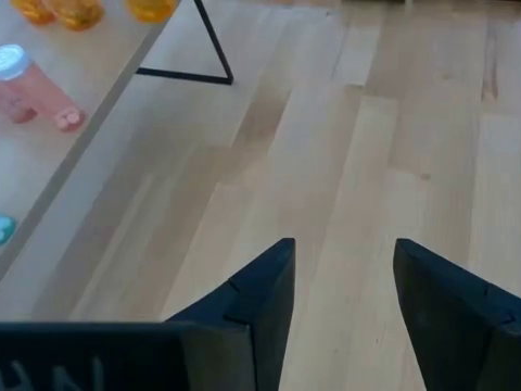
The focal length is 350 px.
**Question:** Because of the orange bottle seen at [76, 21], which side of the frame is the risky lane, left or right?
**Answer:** left

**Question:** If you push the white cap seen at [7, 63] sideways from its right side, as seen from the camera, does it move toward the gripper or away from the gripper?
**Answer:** away from the gripper

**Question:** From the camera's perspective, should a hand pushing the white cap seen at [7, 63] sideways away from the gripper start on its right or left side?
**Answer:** right

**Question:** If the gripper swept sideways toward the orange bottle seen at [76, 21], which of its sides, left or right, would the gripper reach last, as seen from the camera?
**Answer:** left

